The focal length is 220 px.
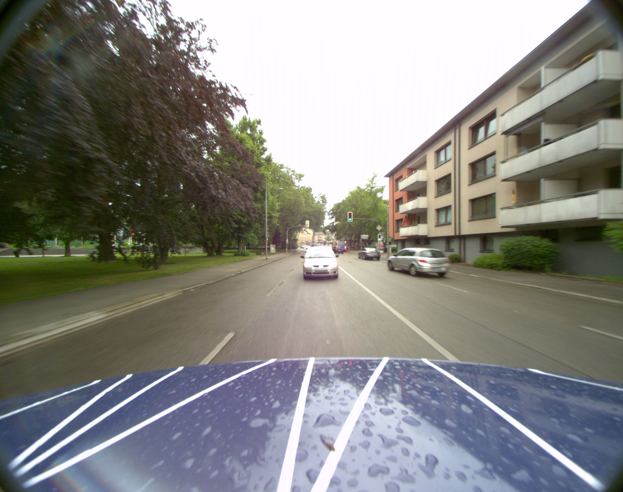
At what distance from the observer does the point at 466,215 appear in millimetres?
16985

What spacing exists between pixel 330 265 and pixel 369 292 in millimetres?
3010

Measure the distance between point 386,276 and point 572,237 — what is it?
29.6ft

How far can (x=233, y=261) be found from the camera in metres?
21.8

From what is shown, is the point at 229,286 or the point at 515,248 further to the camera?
the point at 515,248

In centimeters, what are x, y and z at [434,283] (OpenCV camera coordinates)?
(539, 156, 965)

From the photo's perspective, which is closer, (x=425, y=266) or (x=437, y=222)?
(x=425, y=266)

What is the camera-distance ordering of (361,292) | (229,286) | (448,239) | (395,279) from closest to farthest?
(361,292) → (229,286) → (395,279) → (448,239)

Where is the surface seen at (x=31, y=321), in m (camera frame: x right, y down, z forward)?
(-6.10, 1.57, 4.74)

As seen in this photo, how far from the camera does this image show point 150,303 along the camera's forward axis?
6.42 metres

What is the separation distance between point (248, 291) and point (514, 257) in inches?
550

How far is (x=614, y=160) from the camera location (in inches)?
375

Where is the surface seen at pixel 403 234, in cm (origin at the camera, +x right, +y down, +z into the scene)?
(1064, -162, 2555)

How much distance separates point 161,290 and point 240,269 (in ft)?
26.4

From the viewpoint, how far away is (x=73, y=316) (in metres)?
5.08

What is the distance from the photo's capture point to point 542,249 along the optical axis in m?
10.7

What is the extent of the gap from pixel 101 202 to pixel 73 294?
3.61 metres

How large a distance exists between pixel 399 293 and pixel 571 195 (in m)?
11.2

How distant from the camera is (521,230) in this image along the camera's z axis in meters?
12.7

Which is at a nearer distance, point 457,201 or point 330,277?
point 330,277

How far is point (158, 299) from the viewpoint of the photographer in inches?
268

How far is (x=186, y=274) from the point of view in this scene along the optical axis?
12964 mm

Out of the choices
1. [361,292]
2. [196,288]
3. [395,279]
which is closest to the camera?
[361,292]
